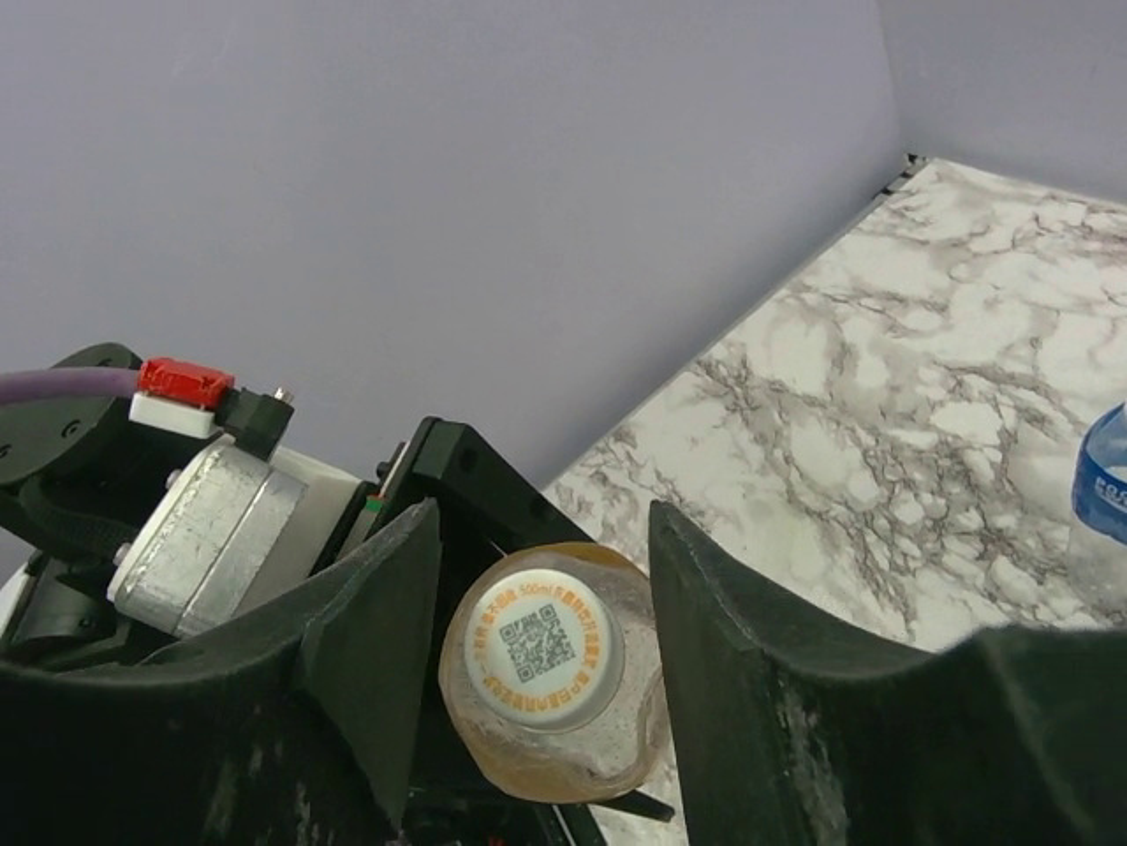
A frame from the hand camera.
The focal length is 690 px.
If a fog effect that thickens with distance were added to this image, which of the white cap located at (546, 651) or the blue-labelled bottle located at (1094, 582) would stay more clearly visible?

the white cap

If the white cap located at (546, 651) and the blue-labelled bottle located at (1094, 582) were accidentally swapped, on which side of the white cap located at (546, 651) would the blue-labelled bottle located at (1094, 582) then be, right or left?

left

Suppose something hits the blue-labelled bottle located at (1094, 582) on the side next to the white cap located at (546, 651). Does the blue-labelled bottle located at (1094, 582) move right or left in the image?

right

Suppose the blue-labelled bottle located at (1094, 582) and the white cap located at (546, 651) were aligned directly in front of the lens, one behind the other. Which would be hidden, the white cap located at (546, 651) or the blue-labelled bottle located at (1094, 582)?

the blue-labelled bottle

